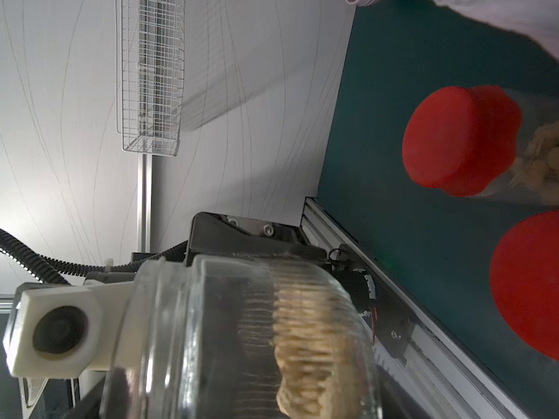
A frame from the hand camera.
Which side of the frame must the lid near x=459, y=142 be shifted toward so it is in line with the gripper?
A. right
B. left
=> B
Which way along the left-right axis of the frame is the jar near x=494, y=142 from the hand?
A. right
B. left
=> A
Will the fingertips stop short of the lid if the gripper is pushed forward 6 cm?
A. No
B. Yes
=> B
Will moving the gripper forward by 9 cm undershoot the jar at the fingertips?
A. No
B. Yes
=> B
